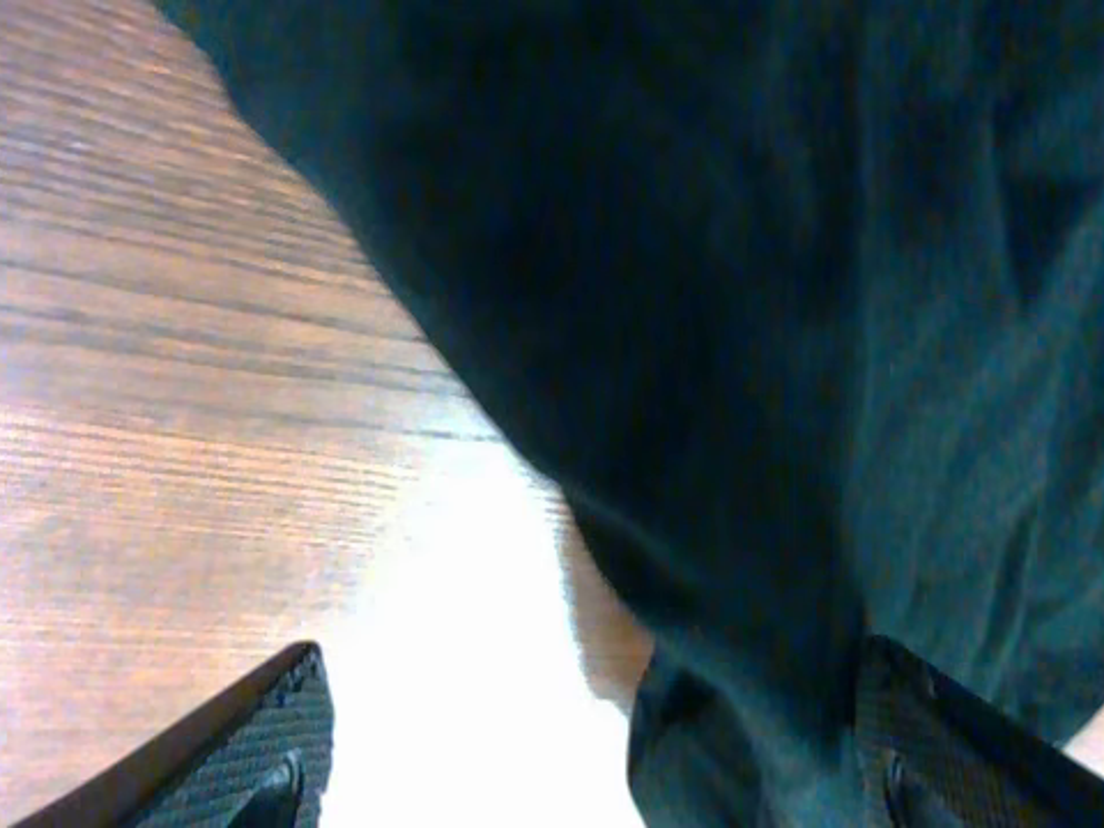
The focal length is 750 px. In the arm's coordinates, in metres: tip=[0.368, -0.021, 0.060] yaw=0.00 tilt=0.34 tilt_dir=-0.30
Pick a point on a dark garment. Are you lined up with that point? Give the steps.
Dark garment: pixel (854, 267)
Where the gripper would land: (479, 394)
Gap right in the picture ≈ 0.086 m
Gap up in the picture ≈ 0.019 m
Picture right, in the arm's axes = (cos(yaw), sin(yaw)) = (cos(0.00), sin(0.00)) = (1.000, 0.000)
Picture up, in the arm's axes = (-sin(yaw), cos(yaw)) = (0.000, 1.000)
Move = gap right × picture right + gap up × picture up = 0.086 × (1.000, 0.000) + 0.019 × (0.000, 1.000) = (0.086, 0.019) m
Goal = tip + move = (0.368, -0.021) + (0.086, 0.019) = (0.454, -0.002) m
Distance to move = √(0.086² + 0.019²) = 0.088 m
Lined up (within 0.02 m)? 0.088 ≥ 0.02, so no
